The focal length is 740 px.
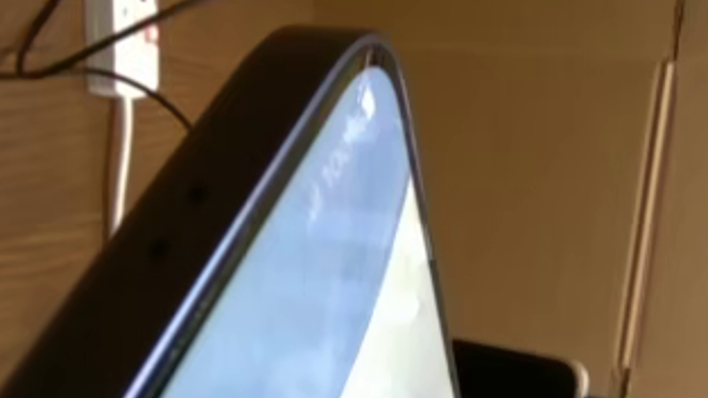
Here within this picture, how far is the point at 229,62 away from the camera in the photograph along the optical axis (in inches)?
29.76

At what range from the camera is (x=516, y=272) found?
0.94 m

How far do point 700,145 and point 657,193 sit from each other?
7.3 cm

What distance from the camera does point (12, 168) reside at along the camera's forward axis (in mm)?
479

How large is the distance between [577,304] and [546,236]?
97 mm

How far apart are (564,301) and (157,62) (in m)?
0.59

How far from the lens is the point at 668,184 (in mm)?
876

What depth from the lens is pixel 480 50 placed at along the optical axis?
0.92 m

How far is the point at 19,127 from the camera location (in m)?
0.48

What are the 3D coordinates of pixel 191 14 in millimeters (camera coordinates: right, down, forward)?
(-143, -161, 677)

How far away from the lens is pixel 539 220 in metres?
0.92

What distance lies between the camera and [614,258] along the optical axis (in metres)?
0.90

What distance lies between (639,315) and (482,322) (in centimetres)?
19.9

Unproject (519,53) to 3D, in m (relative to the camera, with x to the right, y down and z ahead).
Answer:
(0.202, -0.176, 0.906)

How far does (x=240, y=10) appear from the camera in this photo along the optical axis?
0.77 m

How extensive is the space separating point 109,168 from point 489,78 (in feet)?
1.67

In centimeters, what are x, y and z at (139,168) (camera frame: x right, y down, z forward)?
(-17.4, -2.3, 61.5)
